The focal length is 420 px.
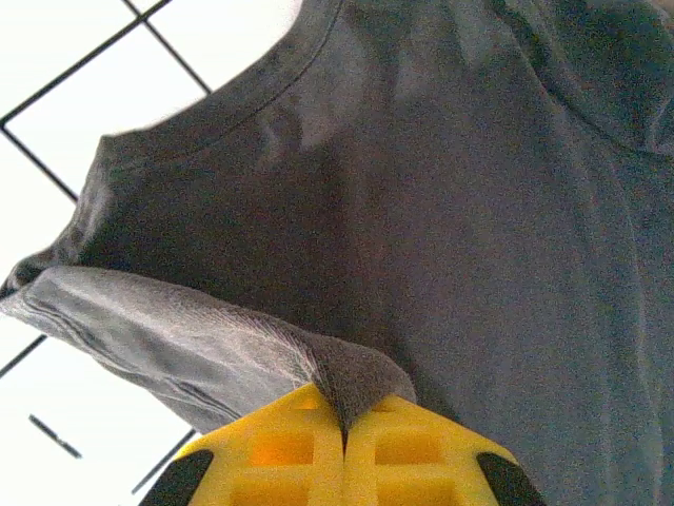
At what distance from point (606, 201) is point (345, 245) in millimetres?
221

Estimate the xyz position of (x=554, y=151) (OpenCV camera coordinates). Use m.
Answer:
(0.169, -0.080, 0.319)

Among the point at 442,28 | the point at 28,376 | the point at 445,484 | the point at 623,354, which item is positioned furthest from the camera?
the point at 623,354

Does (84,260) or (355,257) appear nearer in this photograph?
(84,260)

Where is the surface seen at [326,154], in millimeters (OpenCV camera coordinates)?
(-5, -66, 273)

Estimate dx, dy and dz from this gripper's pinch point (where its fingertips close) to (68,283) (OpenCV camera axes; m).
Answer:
(-0.134, -0.020, 0.112)

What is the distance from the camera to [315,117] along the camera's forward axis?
0.27 metres

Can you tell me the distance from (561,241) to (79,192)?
334mm

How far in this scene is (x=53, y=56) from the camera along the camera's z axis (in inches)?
9.11

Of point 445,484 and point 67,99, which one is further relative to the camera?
point 67,99

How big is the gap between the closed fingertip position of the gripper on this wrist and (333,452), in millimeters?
29

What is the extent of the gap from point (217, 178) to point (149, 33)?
9.4 centimetres

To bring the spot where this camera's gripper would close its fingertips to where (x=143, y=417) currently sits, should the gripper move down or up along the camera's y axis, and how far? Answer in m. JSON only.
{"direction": "down", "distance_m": 0.061}

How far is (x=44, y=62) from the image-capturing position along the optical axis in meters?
0.23

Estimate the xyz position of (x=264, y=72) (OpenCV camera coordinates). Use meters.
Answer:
(-0.044, -0.116, 0.262)

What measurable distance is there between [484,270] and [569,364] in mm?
106

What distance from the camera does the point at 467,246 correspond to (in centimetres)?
30.0

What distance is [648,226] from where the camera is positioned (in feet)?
1.13

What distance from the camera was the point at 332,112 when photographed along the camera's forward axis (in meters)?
0.27

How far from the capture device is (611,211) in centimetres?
33.4

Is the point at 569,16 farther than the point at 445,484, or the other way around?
the point at 569,16

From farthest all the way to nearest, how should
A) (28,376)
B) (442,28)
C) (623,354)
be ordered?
(623,354), (442,28), (28,376)

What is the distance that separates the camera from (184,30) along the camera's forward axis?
0.819 ft

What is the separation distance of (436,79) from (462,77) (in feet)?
0.07

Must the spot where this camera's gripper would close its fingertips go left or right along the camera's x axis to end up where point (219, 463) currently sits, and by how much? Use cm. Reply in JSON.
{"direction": "left", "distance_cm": 1.8}

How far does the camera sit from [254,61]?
0.26 meters

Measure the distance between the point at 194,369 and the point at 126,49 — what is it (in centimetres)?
18.8
